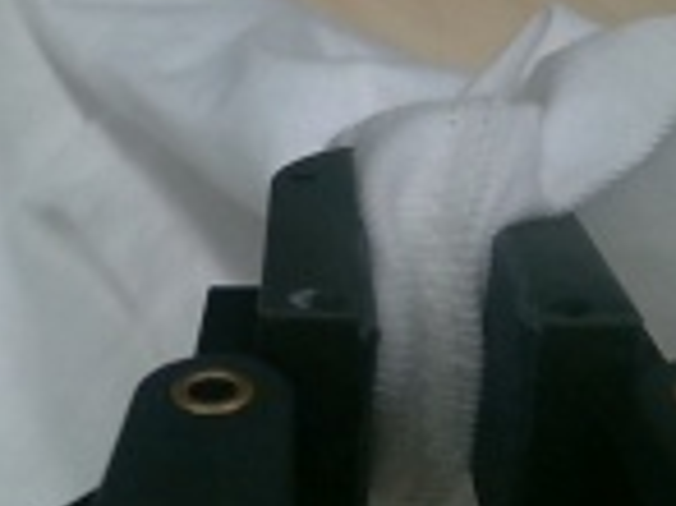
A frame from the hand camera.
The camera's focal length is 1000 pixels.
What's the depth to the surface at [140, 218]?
21.4cm
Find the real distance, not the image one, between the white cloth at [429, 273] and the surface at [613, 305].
2.1cm
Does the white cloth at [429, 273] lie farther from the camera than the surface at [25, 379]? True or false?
false
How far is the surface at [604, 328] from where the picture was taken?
7.7cm
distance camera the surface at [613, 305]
8.0cm
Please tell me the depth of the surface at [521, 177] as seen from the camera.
10.1cm
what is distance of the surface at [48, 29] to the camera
23.2cm
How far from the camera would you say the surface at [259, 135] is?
19.5cm
